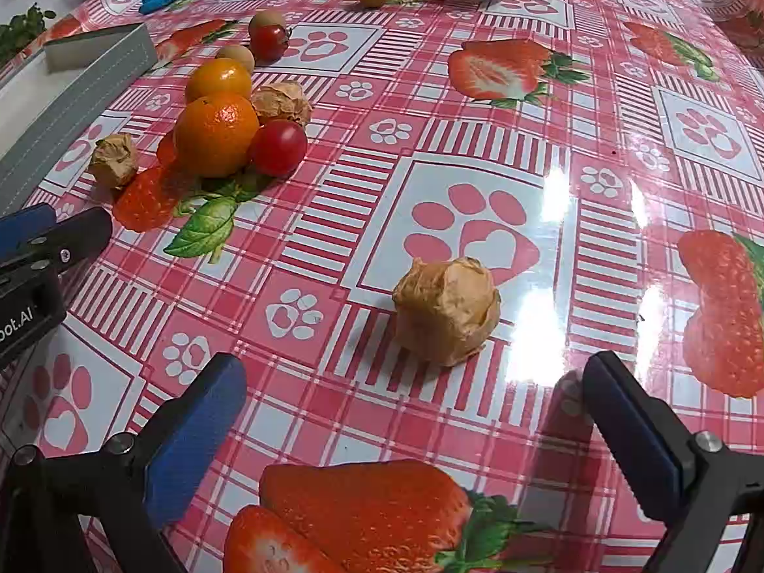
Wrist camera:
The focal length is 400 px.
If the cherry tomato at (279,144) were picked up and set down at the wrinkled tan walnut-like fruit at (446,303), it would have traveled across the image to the right.
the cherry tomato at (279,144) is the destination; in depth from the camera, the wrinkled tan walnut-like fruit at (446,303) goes farther
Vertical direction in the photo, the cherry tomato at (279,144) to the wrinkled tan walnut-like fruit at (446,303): down.
